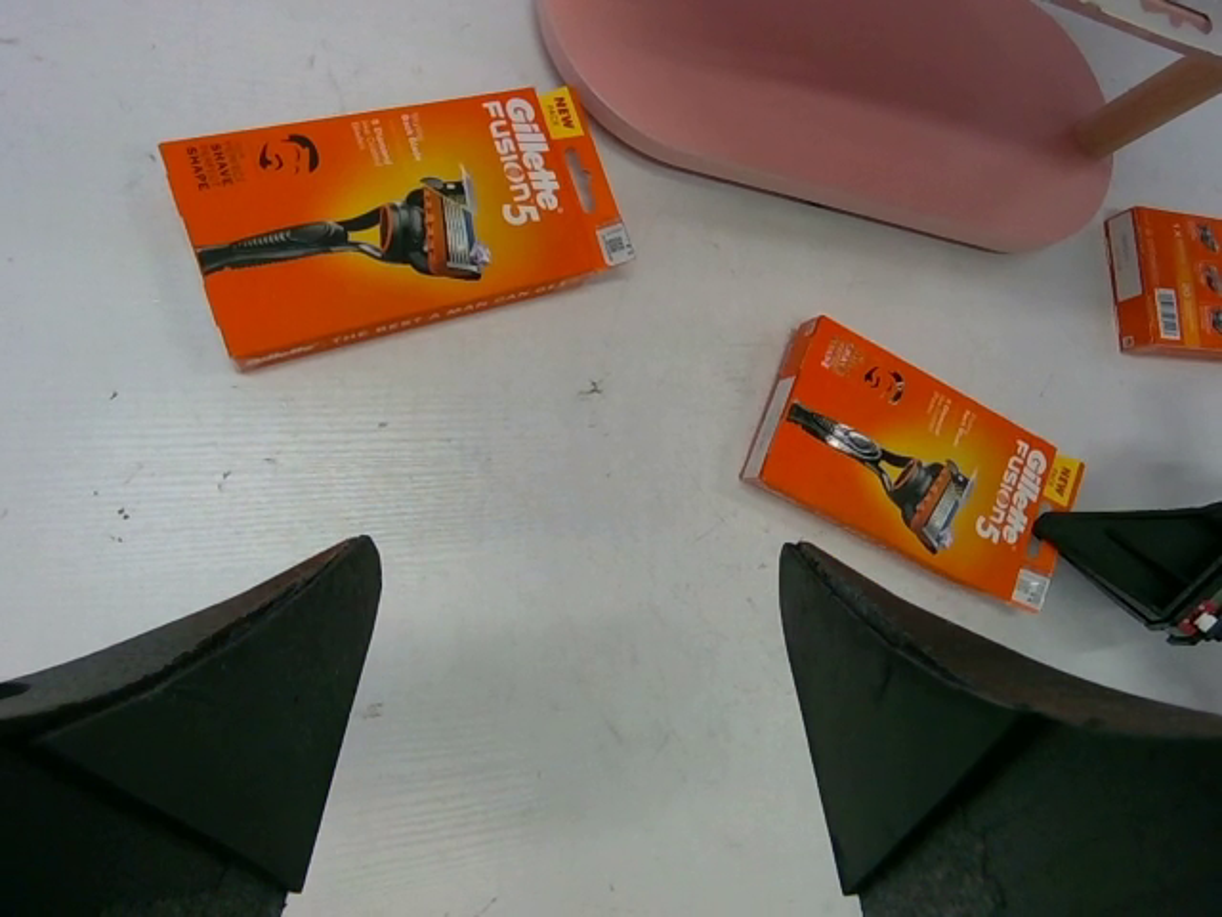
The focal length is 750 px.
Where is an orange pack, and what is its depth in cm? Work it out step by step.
Position in the image: (340, 230)
Endpoints: (198, 258), (596, 158)
Apparent size = √((596 - 198)² + (258 - 158)²) = 410 px
Real size ≈ 19.5 cm
Distance = focal length · real size / apparent size = 750 · 19.5 / 410 = 35.7 cm
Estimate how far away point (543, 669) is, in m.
0.36
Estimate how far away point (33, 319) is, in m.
0.32
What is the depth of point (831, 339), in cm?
41.3
